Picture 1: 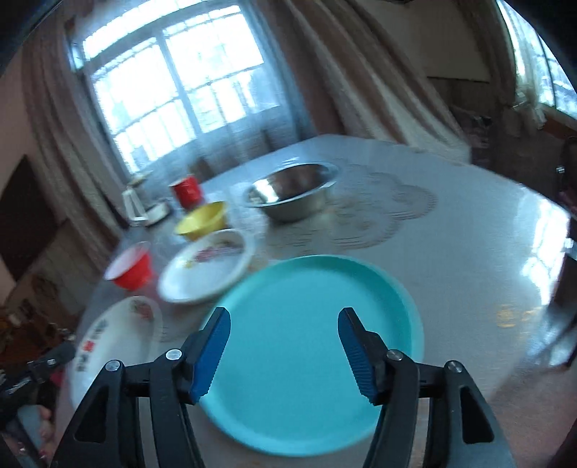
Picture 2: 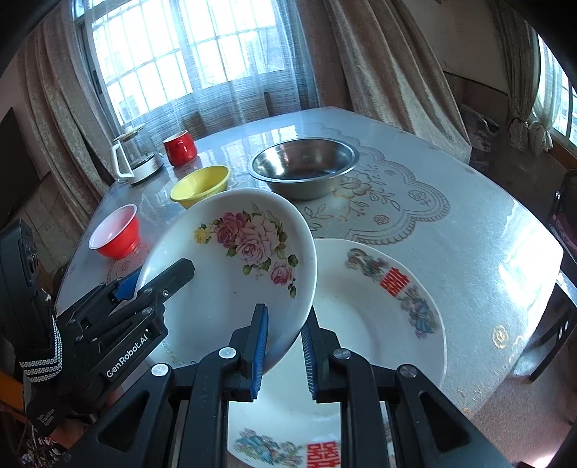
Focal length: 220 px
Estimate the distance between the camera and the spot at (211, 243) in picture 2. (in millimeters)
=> Estimated at 179 mm.
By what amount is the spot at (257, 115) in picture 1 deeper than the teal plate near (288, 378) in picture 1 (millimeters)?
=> Just about 878 mm.
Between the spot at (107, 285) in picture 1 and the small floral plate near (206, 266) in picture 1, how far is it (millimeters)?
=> Straight line: 360 mm.
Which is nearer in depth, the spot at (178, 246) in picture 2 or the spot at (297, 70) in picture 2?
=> The spot at (178, 246) in picture 2 sits closer.
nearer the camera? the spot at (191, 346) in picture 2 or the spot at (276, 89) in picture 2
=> I'd say the spot at (191, 346) in picture 2.
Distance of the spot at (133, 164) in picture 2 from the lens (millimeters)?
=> That's 538 mm.
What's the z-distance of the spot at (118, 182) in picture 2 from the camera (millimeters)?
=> Its depth is about 649 mm.
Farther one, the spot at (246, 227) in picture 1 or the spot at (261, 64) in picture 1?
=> Farther: the spot at (261, 64) in picture 1
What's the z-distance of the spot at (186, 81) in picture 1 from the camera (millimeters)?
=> Roughly 914 mm from the viewpoint.
